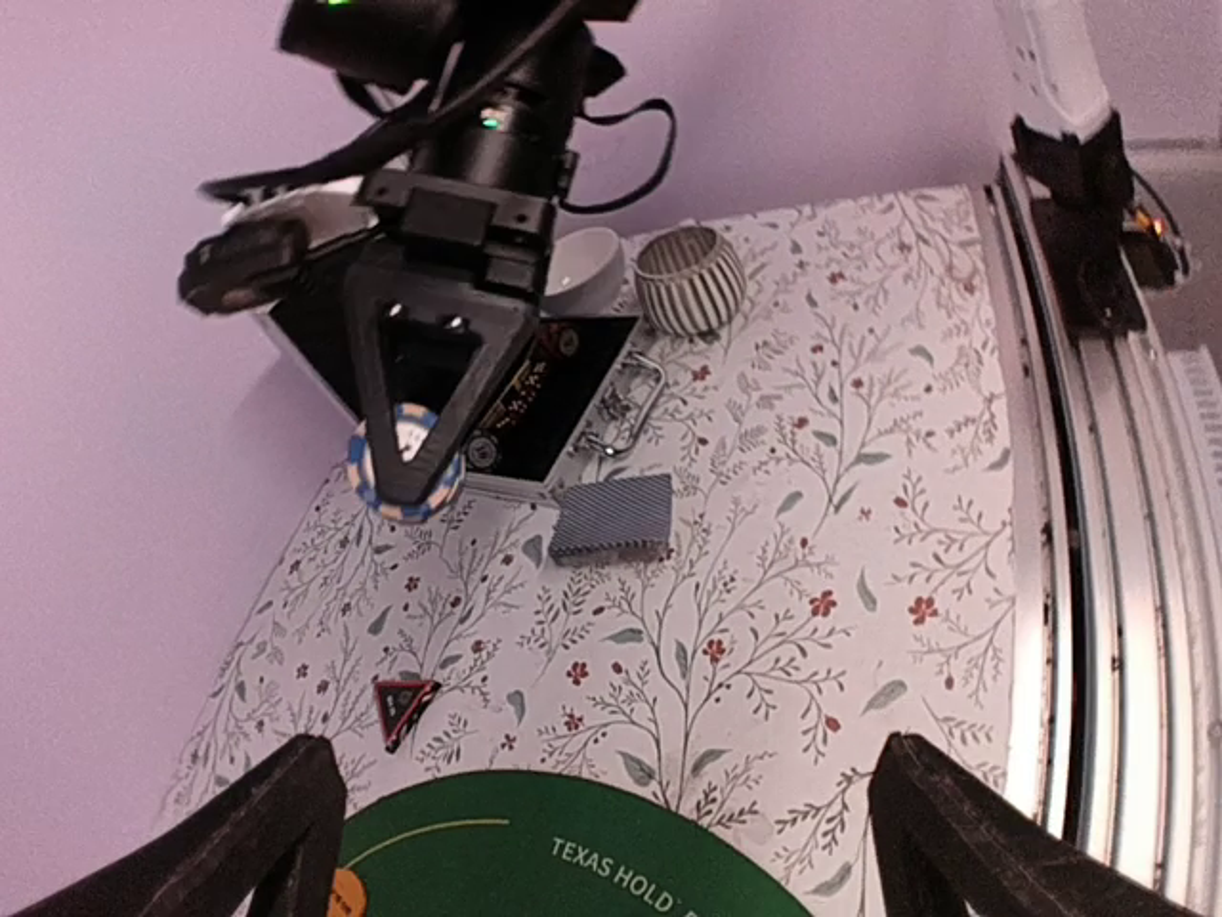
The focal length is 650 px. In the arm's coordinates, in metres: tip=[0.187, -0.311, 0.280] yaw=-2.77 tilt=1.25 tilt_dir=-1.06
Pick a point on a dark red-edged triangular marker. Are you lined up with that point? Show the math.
Dark red-edged triangular marker: pixel (401, 698)
Going straight down, the gripper lands at: (814, 889)
Error right in the image: about -0.285 m
Error up in the image: about 0.156 m
Image right, in the arm's axes = (cos(yaw), sin(yaw)) = (cos(-2.77), sin(-2.77)) = (-0.932, -0.363)
Image up, in the arm's axes = (-sin(yaw), cos(yaw)) = (0.363, -0.932)
Move = error right * image right + error up * image up = -0.285 * (-0.932, -0.363) + 0.156 * (0.363, -0.932) = (0.322, -0.042) m
Goal = tip + move = (0.187, -0.311) + (0.322, -0.042) = (0.509, -0.353) m
Distance to move = sqrt(0.322^2 + (-0.042)^2) = 0.325 m
Lined up (within 0.02 m)? 0.325 >= 0.02, so no
